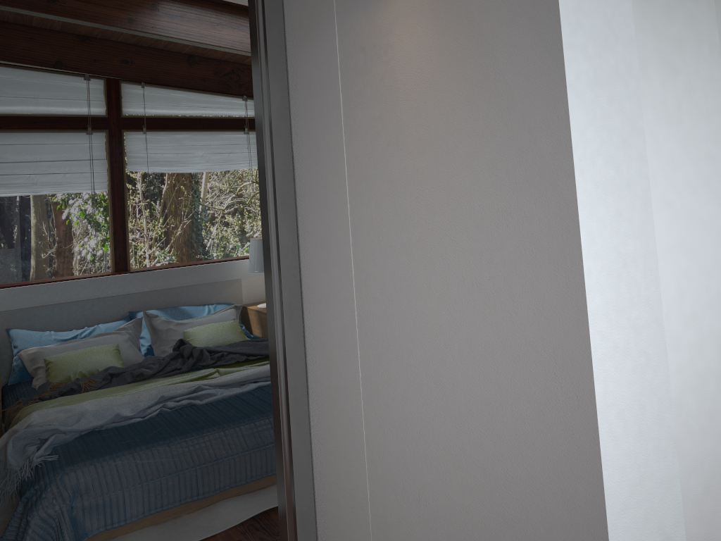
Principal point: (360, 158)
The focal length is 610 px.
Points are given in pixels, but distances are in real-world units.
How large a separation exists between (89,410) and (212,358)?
85 centimetres

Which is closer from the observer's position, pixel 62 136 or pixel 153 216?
pixel 62 136

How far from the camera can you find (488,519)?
2.98 feet

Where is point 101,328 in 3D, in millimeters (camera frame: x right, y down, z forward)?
(-1947, 1276, 4623)

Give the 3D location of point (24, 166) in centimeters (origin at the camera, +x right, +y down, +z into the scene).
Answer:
(-261, 6, 478)

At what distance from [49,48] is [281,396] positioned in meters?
4.54

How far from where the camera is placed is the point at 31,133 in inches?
190

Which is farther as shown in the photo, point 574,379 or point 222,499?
point 222,499

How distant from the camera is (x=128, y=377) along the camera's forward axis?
3.73 m

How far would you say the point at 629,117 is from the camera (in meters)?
0.84

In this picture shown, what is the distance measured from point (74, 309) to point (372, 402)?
4.26m

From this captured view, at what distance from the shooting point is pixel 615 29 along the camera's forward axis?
33.0 inches

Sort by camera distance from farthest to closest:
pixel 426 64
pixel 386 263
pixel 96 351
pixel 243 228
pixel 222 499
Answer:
pixel 243 228, pixel 96 351, pixel 222 499, pixel 386 263, pixel 426 64

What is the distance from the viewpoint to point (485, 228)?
90 cm

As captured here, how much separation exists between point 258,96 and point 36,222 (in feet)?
13.5

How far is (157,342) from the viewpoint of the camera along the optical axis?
179 inches

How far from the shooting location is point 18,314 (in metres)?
4.54

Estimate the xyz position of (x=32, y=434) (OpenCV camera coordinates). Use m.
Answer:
(-1.54, 1.29, 2.88)

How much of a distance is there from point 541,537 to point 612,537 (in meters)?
0.12

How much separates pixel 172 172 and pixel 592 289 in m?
5.00

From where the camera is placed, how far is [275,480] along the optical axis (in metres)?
3.02

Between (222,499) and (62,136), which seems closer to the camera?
(222,499)

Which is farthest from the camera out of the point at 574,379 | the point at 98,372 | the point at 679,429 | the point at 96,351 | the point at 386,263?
the point at 96,351
